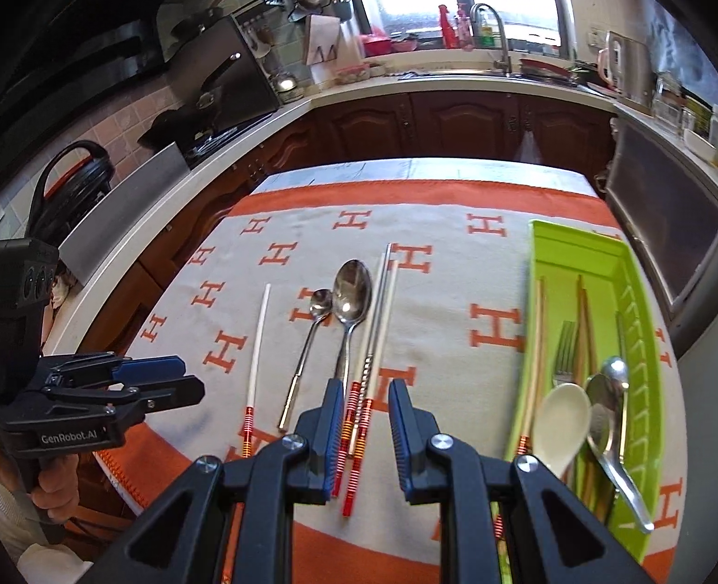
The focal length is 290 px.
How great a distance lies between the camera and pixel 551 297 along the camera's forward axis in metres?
0.222

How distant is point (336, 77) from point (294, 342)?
129.2cm

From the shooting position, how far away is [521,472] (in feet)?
0.187

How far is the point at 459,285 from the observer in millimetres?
260

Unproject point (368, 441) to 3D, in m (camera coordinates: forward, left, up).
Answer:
(0.182, -0.006, -0.106)

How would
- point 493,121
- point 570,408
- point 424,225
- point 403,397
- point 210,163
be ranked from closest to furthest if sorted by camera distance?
point 403,397, point 570,408, point 424,225, point 210,163, point 493,121

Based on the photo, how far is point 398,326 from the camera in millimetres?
245

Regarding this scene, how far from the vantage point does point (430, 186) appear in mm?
396

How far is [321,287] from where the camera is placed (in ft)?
0.983

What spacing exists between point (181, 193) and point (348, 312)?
45.5 centimetres

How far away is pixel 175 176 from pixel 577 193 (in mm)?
760

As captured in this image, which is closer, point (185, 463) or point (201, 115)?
point (185, 463)

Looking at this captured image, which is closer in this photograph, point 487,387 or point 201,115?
point 487,387

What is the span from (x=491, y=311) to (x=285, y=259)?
248 millimetres

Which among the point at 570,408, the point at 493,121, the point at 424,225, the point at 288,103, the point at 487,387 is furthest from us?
the point at 288,103

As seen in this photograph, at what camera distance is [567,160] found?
72.3cm

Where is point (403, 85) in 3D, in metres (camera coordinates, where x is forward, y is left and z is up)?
(0.745, -0.141, 0.681)

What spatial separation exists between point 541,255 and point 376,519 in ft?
0.911

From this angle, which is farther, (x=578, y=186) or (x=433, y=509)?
(x=578, y=186)

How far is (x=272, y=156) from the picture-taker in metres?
0.736

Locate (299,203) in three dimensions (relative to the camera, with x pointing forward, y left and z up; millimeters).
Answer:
(450, 99, 147)

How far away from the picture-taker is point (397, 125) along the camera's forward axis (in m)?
0.861

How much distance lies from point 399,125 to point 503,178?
62.3 cm
